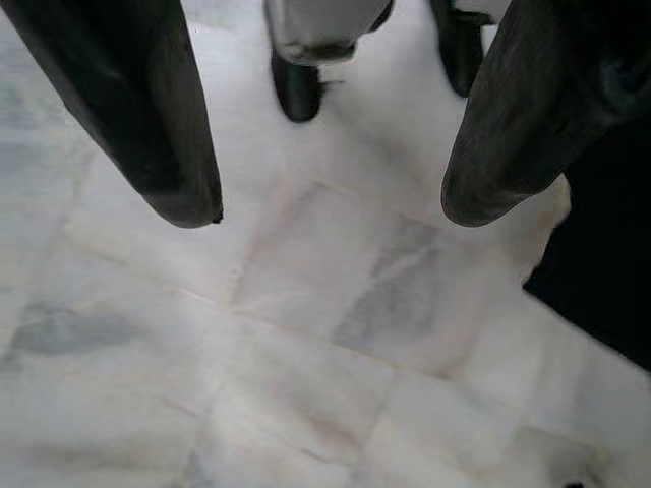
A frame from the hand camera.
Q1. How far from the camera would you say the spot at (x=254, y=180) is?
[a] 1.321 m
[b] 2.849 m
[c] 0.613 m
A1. c

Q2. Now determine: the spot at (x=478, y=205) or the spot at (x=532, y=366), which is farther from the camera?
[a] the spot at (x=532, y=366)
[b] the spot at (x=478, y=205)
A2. a

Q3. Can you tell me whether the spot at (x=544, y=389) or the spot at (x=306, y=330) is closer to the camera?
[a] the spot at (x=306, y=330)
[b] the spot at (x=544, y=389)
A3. a

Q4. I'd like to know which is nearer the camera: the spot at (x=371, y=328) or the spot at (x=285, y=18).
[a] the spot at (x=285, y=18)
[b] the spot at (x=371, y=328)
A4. a

